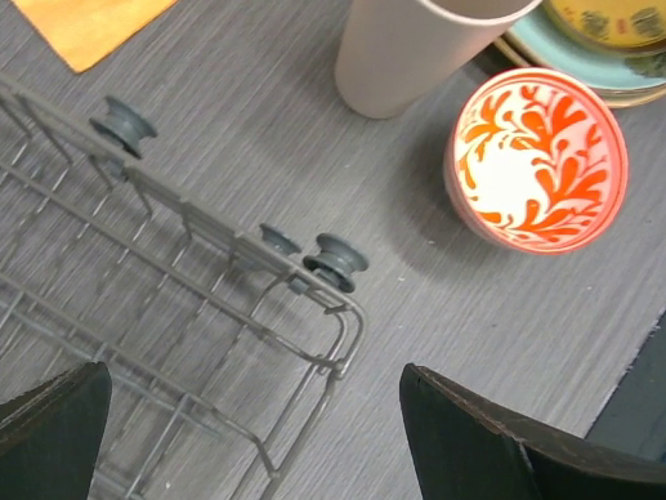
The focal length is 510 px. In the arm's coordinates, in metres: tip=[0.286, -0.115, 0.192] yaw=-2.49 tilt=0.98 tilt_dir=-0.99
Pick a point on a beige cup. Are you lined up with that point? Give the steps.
Beige cup: at (402, 45)
Going straight down, the gripper lands at: (228, 368)
Offset right in the image ≈ 0.084 m
Offset up in the image ≈ 0.165 m
Image right, in the arm's axes = (cos(yaw), sin(yaw)) = (cos(-2.49), sin(-2.49)) = (-0.795, -0.606)
Image up, in the arm's axes = (-sin(yaw), cos(yaw)) = (0.606, -0.795)
Move = offset right × image right + offset up × image up = 0.084 × (-0.795, -0.606) + 0.165 × (0.606, -0.795) = (0.033, -0.182) m
Target = tip + move = (0.286, -0.115) + (0.033, -0.182) = (0.319, -0.297) m
Length of the move = √(0.033² + (-0.182)²) = 0.185 m
Lined up (within 0.02 m)? 0.185 ≥ 0.02, so no
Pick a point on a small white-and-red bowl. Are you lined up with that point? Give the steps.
Small white-and-red bowl: at (537, 153)
Going straight down, the gripper lands at: (228, 368)
Offset right in the image ≈ 0.209 m
Offset up in the image ≈ 0.145 m
Image right, in the arm's axes = (cos(yaw), sin(yaw)) = (cos(-2.49), sin(-2.49)) = (-0.795, -0.606)
Image up, in the arm's axes = (-sin(yaw), cos(yaw)) = (0.606, -0.795)
Move = offset right × image right + offset up × image up = 0.209 × (-0.795, -0.606) + 0.145 × (0.606, -0.795) = (-0.078, -0.242) m
Target = tip + move = (0.286, -0.115) + (-0.078, -0.242) = (0.208, -0.357) m
Length of the move = √((-0.078)² + (-0.242)²) = 0.254 m
Lined up (within 0.02 m)? 0.254 ≥ 0.02, so no
